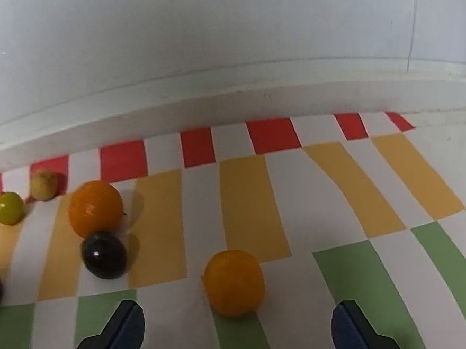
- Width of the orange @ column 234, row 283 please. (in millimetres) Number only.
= 30
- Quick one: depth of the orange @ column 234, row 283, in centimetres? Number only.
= 15.7
